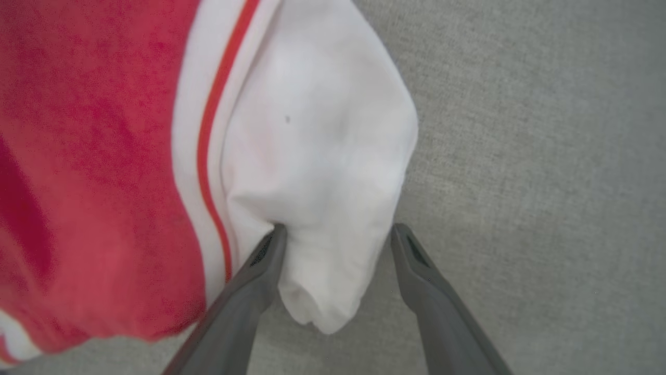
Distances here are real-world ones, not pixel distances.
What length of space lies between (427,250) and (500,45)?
103 millimetres

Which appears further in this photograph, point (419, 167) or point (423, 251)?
point (419, 167)

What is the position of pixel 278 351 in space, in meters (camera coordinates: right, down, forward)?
(-0.021, 0.067, 0.104)

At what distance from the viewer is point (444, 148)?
0.361 ft

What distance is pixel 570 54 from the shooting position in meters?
0.12

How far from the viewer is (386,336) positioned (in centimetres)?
10.5

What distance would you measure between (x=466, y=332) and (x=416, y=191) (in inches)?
2.24

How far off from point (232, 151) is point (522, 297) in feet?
0.44

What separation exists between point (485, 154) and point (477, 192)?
0.68 inches

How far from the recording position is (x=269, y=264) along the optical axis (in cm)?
8.4

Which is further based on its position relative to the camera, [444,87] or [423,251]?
[444,87]

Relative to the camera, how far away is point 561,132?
117mm

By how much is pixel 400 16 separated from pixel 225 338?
13.9cm

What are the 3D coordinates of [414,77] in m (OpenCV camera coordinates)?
(0.037, -0.048, 0.112)

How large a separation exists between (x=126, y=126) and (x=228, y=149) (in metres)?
0.04

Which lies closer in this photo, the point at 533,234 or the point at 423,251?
the point at 423,251

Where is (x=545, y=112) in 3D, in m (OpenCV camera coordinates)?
(0.100, -0.035, 0.117)

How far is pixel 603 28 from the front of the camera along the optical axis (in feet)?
0.42

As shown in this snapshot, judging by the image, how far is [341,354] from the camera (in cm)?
10.4

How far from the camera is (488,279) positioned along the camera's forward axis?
0.11 metres

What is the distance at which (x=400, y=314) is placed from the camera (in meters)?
0.10
